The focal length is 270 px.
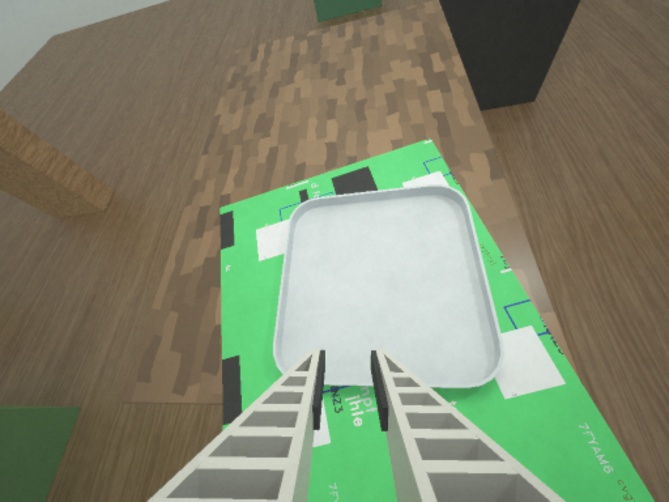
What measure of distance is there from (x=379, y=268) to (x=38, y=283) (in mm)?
2296

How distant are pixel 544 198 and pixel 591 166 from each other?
0.279 meters

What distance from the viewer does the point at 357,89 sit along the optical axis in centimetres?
57.3

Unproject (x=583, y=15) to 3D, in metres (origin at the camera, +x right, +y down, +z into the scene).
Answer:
(1.602, -1.518, 1.763)

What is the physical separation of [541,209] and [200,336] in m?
1.422

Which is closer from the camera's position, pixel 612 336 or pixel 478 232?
pixel 478 232

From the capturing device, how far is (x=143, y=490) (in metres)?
1.039

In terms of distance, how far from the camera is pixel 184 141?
205.0 centimetres

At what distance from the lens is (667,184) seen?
1.154m

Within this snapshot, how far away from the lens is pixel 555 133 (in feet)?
4.554

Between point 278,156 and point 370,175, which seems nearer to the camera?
point 370,175

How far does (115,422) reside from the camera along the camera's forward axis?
3.876 ft

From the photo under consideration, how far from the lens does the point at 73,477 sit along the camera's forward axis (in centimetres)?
111.4

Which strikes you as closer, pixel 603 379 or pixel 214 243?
pixel 214 243

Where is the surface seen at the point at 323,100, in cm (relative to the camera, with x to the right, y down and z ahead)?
(-2.4, -32.0, 58.1)

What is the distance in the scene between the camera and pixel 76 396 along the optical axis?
127.7 centimetres

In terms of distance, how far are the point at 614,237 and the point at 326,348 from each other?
1.381 m

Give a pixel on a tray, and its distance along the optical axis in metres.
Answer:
(388, 288), 0.358 metres
